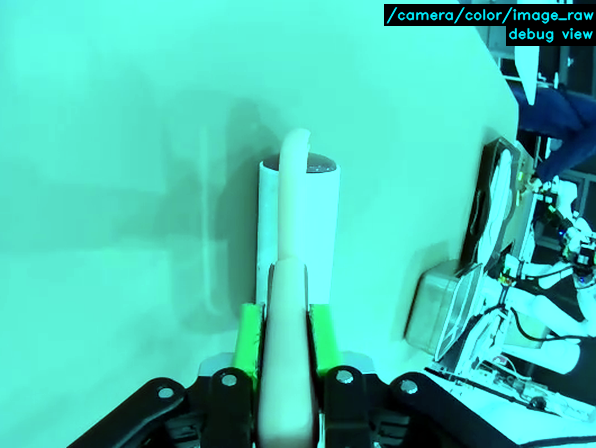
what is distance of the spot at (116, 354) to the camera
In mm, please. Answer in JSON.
{"value_mm": 185}

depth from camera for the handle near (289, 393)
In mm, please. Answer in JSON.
{"value_mm": 112}

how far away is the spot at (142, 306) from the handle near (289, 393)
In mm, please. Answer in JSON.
{"value_mm": 110}

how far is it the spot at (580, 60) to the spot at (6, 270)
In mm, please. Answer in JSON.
{"value_mm": 5237}

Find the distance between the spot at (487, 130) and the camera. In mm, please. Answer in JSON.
{"value_mm": 688}

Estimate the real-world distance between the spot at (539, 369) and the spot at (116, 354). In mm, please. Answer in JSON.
{"value_mm": 5382}

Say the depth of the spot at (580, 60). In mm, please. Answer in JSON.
{"value_mm": 3647}

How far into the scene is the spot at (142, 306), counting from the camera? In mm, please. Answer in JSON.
{"value_mm": 192}

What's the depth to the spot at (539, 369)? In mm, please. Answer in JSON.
{"value_mm": 4237}

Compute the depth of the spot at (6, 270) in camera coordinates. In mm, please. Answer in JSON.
{"value_mm": 131}

